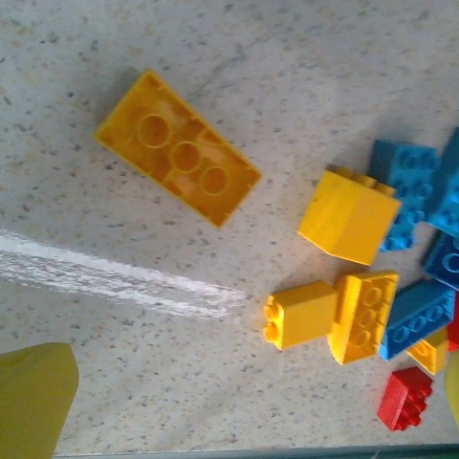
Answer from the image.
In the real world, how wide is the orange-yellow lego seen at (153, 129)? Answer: Around 0.030 meters.
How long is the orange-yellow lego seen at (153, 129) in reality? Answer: Around 0.063 meters.
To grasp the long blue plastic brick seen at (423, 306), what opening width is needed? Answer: Around 0.038 meters.
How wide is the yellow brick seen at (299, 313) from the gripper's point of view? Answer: Around 0.044 meters.
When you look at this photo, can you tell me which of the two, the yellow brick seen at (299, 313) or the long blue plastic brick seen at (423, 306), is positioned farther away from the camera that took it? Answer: The long blue plastic brick.
